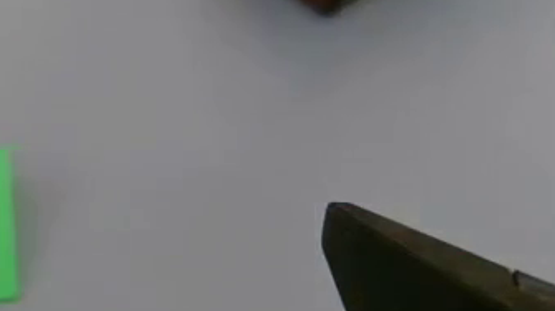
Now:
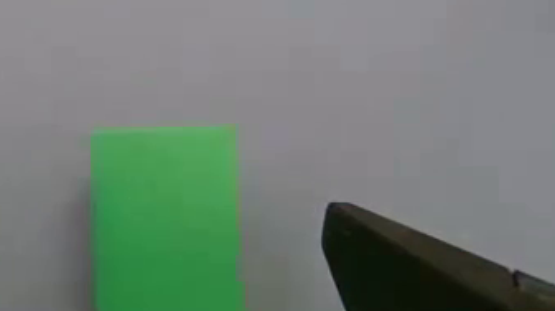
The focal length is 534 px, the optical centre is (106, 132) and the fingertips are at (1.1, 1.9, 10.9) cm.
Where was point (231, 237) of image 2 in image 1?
[4, 200]
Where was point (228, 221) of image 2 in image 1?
[2, 193]
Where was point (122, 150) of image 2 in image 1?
out of view
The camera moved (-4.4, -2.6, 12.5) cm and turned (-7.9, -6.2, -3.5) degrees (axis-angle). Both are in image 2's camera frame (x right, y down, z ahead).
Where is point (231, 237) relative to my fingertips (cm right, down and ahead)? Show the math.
In image 1: (4, 200)
Lens distortion: small
Corrected for the turn = (4, 200) rotated by (7.9, 6.2, 3.5) degrees = (62, 121)
Parallax in x = 62 - 231 = -169 px
Pixels from centre = 62 - 106 = -44 px
Depth = (focal length * move right - pixels from centre * move ahead) / parallax = (534 * (-4.4) - (-44) * 12.5) / (-169) = (-2349.6 - (-550)) / (-169) = -1799.6 / (-169) = 10.6 cm
Right of the camera = (x - centre x) * depth / focal length = (231 - 106) * 10.6 / 534 = 2.5 cm
Down from the camera = (y - centre y) * depth / focal length = (237 - 132) * 10.6 / 534 = 2.1 cm
Offset = (right, down, depth) - fingertips = (2.5, 2.1, 10.6) - (1.1, 1.9, 10.9) = (1.4, 0.2, -0.3) cm
Between the fingers? yes
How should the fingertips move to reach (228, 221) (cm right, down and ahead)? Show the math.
In image 1: (2, 193)
Lens distortion: small
Corrected for the turn = (2, 193) rotated by (7.9, 6.2, 3.5) degrees = (60, 114)
Parallax in x = 60 - 228 = -168 px
Pixels from centre = 60 - 106 = -46 px
Depth = (focal length * move right - pixels from centre * move ahead) / parallax = (534 * (-4.4) - (-46) * 12.5) / (-168) = (-2349.6 - (-575)) / (-168) = -1774.6 / (-168) = 10.6 cm
Right of the camera = (x - centre x) * depth / focal length = (228 - 106) * 10.6 / 534 = 2.4 cm
Down from the camera = (y - centre y) * depth / focal length = (221 - 132) * 10.6 / 534 = 1.8 cm
Offset = (right, down, depth) - fingertips = (2.4, 1.8, 10.6) - (1.1, 1.9, 10.9) = (1.3, -0.1, -0.3) cm
Between the fingers? yes
